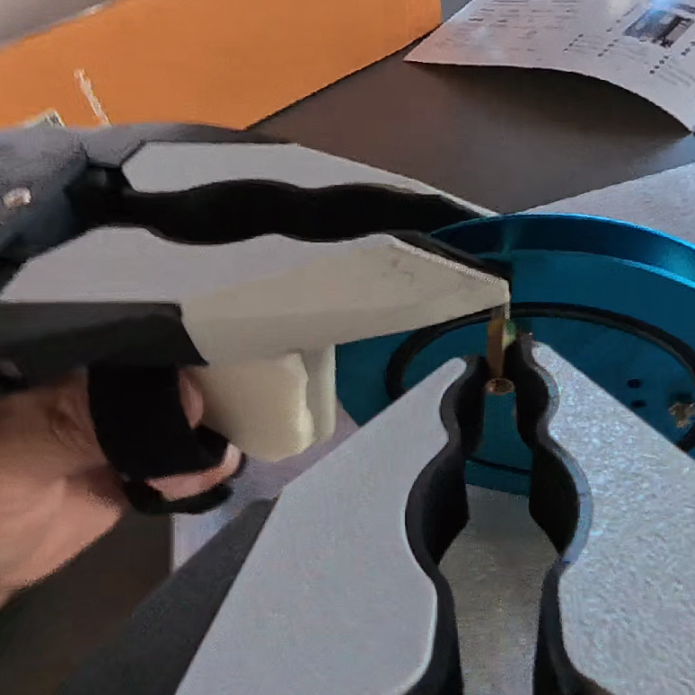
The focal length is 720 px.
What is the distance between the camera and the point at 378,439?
0.353 feet

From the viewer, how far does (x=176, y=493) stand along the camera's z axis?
0.772 feet

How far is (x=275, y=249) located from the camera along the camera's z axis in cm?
15.8

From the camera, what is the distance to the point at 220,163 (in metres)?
0.194

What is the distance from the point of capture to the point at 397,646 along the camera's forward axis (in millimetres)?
73

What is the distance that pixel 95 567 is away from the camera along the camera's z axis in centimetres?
27.7

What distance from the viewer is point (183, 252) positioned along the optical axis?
165 millimetres

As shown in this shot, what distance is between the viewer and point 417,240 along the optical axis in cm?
15.2
